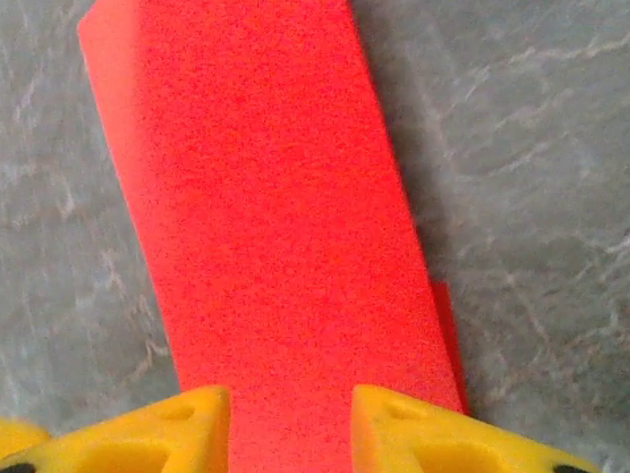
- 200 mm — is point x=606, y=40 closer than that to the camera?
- Yep
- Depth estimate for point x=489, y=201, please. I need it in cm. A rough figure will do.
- 11 cm
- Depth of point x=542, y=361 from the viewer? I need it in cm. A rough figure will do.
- 10 cm
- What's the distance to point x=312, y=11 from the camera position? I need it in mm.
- 117 mm
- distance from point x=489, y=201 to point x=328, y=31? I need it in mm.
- 52 mm
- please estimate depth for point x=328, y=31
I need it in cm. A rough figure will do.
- 12 cm
